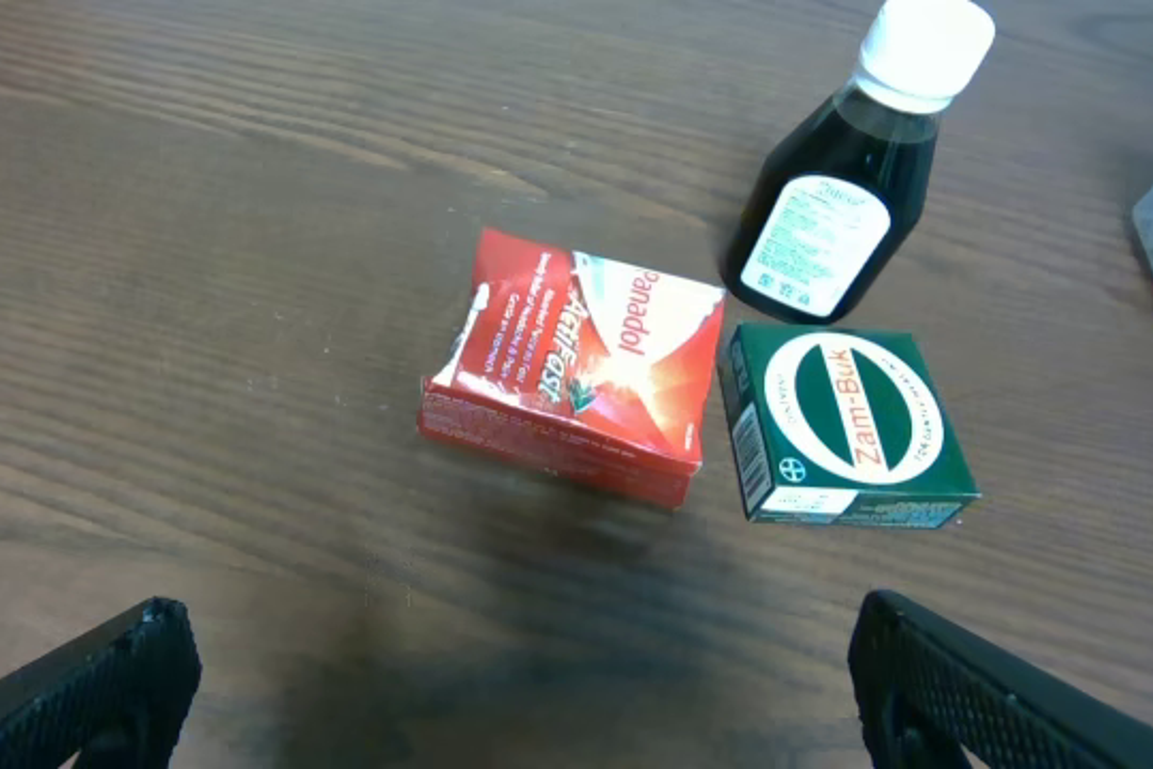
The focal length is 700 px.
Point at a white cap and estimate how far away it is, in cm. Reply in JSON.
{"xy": [932, 35], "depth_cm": 18.6}
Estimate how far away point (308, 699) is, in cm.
18.1
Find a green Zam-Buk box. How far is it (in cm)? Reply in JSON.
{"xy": [846, 438], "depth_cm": 21.1}
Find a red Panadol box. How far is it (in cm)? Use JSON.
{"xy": [571, 385], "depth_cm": 20.6}
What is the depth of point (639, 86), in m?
0.350
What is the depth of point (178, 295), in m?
0.253
